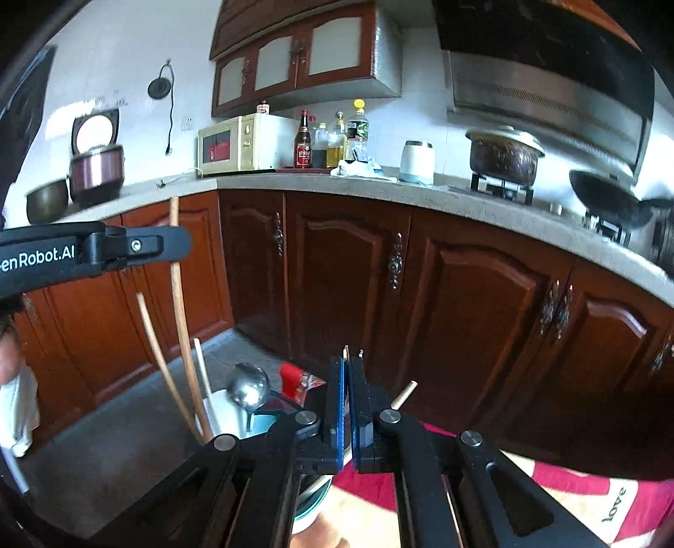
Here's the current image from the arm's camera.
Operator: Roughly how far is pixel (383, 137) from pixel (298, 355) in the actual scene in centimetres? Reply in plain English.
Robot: Measured in 3D, the distance from pixel (383, 137) to pixel (298, 355) is 104.7 cm.
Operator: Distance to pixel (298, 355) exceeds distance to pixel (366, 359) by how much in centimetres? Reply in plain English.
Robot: Taking pixel (366, 359) as the reference, pixel (298, 355) is farther away by 20.7 cm.
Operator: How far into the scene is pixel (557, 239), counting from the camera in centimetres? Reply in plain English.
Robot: The scene depth at pixel (557, 239) is 37.8 cm.
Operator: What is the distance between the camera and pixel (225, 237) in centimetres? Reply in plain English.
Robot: The range from the camera to pixel (225, 237) is 100.9 cm.
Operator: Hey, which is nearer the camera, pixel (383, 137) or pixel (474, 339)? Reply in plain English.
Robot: Of pixel (474, 339) and pixel (383, 137), the one nearer the lens is pixel (474, 339).
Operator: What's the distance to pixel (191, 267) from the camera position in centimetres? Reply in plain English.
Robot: Measured from the camera, pixel (191, 267) is 94.7 cm away.
